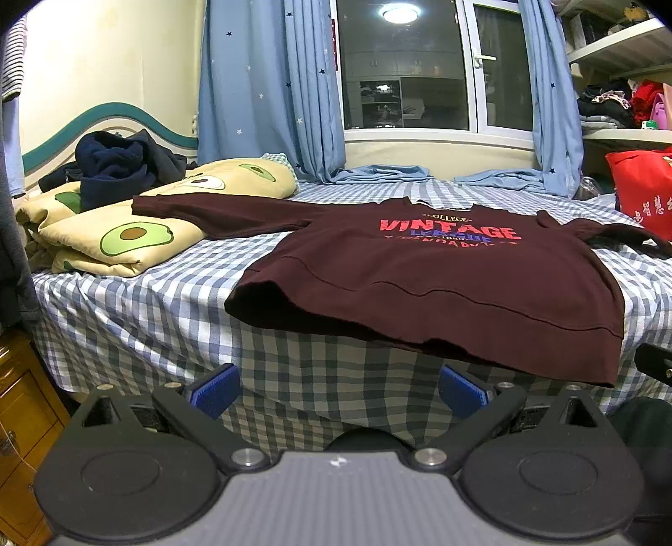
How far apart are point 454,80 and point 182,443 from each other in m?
2.103

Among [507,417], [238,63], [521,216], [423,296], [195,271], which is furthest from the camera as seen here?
[238,63]

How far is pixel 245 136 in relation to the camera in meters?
1.683

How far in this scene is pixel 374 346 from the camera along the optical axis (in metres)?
0.343

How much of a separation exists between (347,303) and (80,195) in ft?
2.412

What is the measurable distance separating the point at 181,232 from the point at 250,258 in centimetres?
19.9

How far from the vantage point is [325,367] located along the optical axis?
0.372m

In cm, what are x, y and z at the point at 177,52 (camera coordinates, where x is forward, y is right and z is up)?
(131.1, -102.1, 149.0)

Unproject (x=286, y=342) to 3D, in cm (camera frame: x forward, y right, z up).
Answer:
(37.0, -6.5, -6.2)

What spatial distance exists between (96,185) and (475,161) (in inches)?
70.61

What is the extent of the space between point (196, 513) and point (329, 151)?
169.0 centimetres

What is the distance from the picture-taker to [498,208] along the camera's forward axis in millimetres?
834

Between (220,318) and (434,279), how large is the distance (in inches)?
10.44

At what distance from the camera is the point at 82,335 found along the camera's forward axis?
1.498 ft

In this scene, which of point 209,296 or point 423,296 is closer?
point 423,296

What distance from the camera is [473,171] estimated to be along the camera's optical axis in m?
1.612

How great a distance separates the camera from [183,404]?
0.077 m

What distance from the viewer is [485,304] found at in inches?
12.08

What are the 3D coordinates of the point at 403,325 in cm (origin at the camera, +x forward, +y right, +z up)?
(29.7, 6.2, -3.4)

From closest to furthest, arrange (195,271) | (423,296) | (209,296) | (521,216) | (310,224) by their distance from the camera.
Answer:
1. (423,296)
2. (209,296)
3. (195,271)
4. (310,224)
5. (521,216)

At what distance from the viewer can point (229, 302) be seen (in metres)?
0.315

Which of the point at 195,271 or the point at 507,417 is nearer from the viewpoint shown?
the point at 507,417

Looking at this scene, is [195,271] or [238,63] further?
[238,63]
